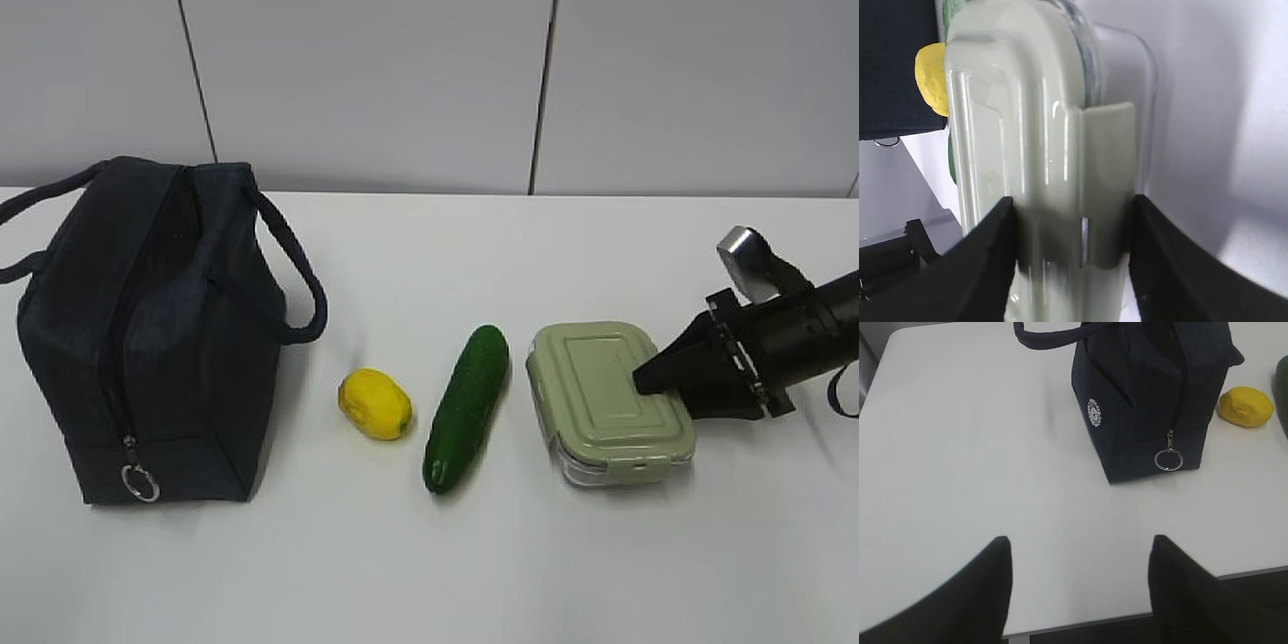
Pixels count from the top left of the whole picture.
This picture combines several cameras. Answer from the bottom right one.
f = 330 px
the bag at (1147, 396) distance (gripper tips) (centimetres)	23
